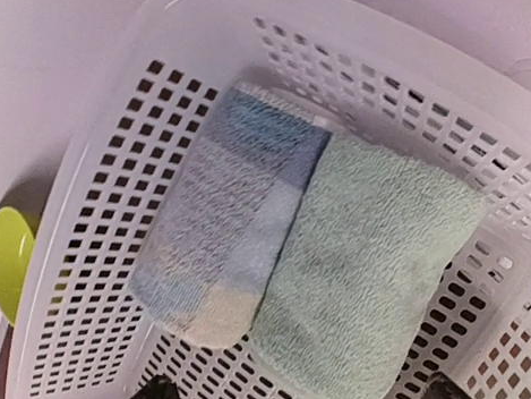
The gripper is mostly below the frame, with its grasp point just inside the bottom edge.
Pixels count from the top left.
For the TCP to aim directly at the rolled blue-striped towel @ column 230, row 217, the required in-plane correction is 32 millimeters to the left and 1 millimeter up.
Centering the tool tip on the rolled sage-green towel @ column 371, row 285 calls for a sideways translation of 32 millimeters to the right.
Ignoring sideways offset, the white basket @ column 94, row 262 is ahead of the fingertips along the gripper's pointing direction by 106 millimeters.
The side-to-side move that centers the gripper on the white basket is 118 millimeters to the left.
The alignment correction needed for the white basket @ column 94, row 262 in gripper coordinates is 118 millimeters to the left and 32 millimeters down.
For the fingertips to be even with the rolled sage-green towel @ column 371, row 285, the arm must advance 66 millimeters.
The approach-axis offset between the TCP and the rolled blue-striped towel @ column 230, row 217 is 103 millimeters.
